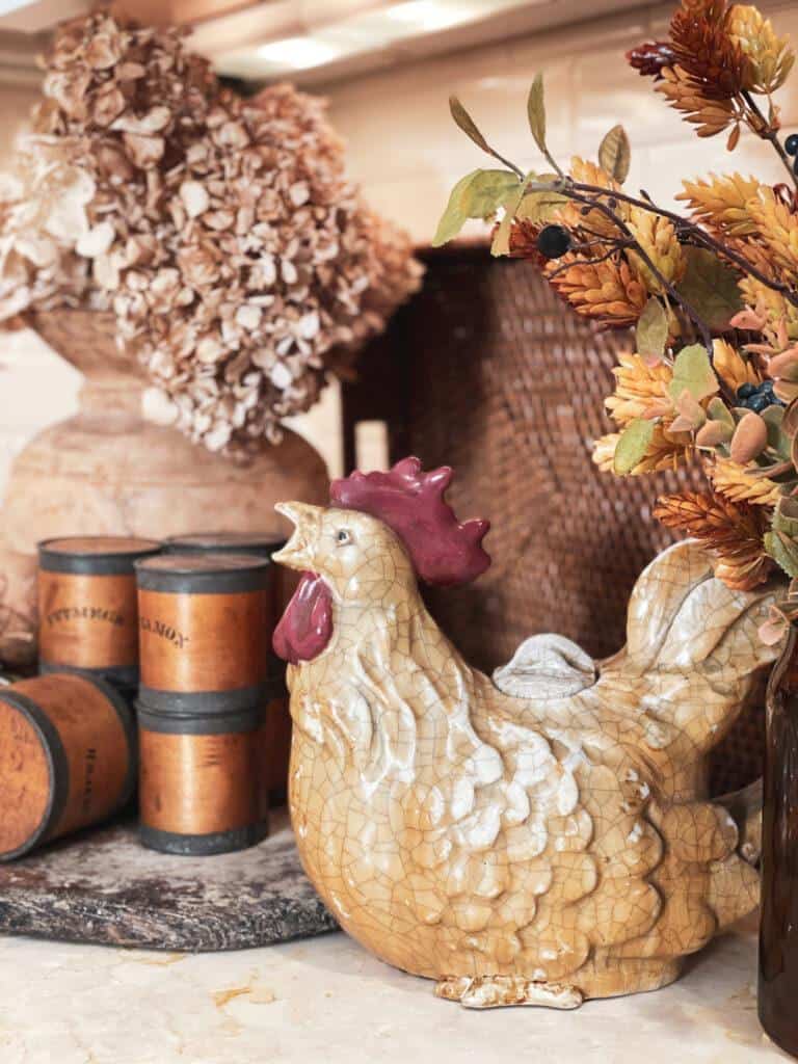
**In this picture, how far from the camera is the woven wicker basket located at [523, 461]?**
Roughly 1.305 meters from the viewpoint.

